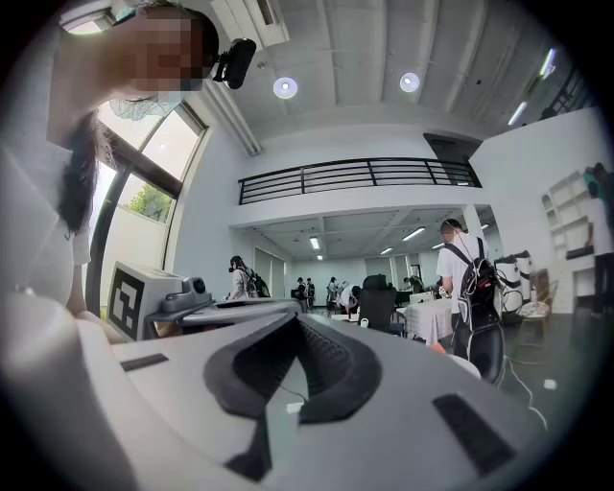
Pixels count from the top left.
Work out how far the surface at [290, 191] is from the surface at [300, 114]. 2.44 metres
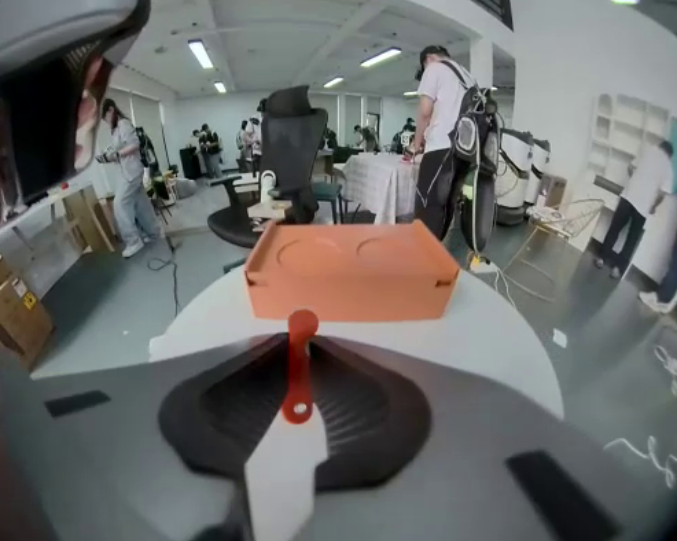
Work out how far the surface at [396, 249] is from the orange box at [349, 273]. 0.08 metres
